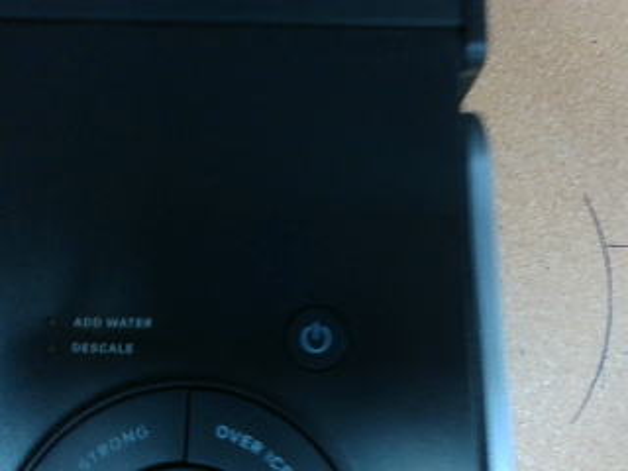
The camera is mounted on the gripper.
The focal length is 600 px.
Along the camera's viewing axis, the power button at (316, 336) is 0.114 m out.
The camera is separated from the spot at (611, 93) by 0.445 m.
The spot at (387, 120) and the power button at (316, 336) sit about 0.046 m from each other.
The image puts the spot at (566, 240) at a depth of 0.428 m.
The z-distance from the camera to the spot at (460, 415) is 0.112 m.
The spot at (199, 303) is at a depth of 0.116 m.
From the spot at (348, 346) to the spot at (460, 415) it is 0.024 m.
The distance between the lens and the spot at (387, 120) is 0.124 m.
